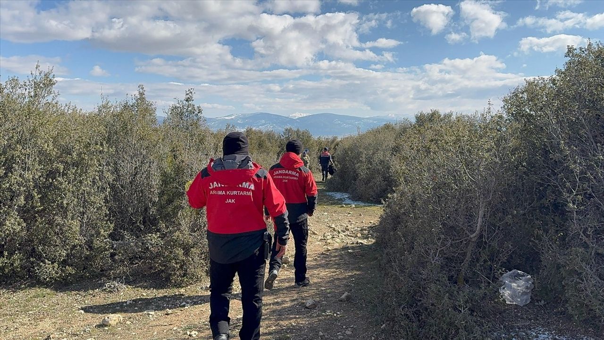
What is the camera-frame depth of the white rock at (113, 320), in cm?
431.6
